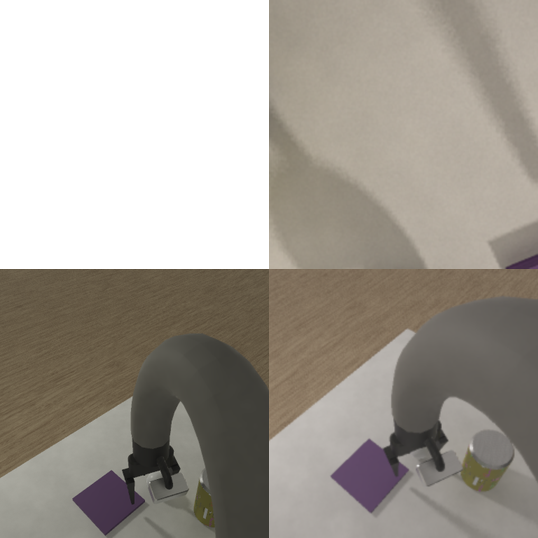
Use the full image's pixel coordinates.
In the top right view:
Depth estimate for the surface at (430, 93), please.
12.3 cm
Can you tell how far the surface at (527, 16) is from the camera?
11.5 cm
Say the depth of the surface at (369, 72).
12.5 cm
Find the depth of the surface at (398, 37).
12.2 cm
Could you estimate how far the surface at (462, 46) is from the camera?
11.9 cm
